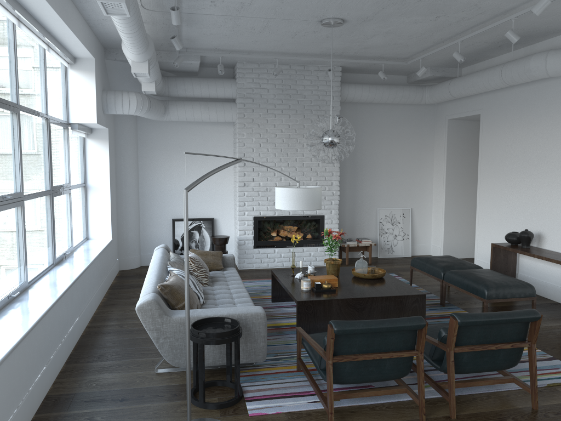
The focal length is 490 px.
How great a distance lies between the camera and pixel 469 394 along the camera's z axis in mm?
3553

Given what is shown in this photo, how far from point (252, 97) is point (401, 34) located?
8.30 ft

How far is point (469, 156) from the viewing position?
8.52 m

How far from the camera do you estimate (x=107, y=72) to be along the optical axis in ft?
22.4

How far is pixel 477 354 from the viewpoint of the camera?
333 cm

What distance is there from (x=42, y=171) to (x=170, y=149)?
2002 centimetres

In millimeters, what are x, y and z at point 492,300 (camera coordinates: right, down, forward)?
(2148, 912, 4915)

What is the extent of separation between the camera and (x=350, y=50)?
21.9 ft

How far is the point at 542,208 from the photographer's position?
20.3ft

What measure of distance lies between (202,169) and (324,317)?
13.7ft

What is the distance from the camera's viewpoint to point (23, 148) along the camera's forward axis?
935 inches

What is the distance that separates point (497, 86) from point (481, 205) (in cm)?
186

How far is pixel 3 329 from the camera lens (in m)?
3.19

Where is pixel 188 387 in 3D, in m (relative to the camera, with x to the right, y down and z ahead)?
(-0.53, 1.02, 2.81)

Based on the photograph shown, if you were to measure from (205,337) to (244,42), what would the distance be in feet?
13.8

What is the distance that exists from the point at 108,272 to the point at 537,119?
6002 millimetres

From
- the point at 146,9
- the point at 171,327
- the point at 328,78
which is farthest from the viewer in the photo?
the point at 328,78

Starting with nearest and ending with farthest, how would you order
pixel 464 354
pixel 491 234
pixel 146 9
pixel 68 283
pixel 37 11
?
pixel 464 354, pixel 37 11, pixel 68 283, pixel 146 9, pixel 491 234

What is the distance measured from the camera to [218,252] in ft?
19.6

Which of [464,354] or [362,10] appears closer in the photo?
[464,354]

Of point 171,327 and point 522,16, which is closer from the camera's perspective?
point 171,327

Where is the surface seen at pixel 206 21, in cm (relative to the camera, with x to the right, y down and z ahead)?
(-81, -207, 533)

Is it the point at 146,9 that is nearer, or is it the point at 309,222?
the point at 146,9
